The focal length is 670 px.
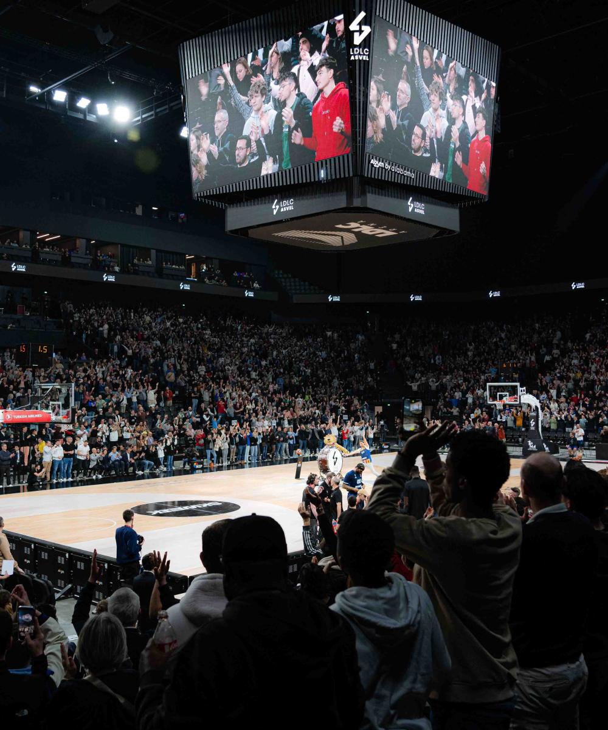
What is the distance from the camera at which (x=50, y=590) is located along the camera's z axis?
6.48 meters

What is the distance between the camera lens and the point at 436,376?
41.2 m

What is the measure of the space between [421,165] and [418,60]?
226cm

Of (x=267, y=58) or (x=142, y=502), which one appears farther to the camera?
(x=142, y=502)

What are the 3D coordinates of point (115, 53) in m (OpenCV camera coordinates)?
(-6.28, -10.39, 22.23)

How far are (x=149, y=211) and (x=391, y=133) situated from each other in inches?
1072

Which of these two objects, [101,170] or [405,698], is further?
[101,170]

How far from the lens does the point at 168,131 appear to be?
32.3 metres

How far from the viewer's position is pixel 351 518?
2.54 metres

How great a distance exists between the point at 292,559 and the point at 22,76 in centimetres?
2216

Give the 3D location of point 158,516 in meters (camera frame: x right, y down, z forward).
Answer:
(-3.48, 3.62, 15.91)

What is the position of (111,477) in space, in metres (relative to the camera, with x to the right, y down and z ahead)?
(-6.54, 3.81, 22.66)

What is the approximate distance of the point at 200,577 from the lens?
2941mm

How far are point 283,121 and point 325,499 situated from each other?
871 centimetres

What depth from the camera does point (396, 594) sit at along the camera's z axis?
244 centimetres

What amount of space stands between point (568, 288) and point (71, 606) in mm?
35610

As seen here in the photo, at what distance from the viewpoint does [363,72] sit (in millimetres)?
14078

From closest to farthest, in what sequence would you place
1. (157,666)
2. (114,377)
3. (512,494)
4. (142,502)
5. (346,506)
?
(157,666)
(512,494)
(346,506)
(142,502)
(114,377)

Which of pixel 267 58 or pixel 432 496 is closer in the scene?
pixel 432 496

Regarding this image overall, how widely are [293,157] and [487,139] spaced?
17.1 feet

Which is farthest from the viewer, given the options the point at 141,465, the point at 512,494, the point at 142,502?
the point at 141,465

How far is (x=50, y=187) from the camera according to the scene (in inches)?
1346

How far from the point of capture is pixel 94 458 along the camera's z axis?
886 inches
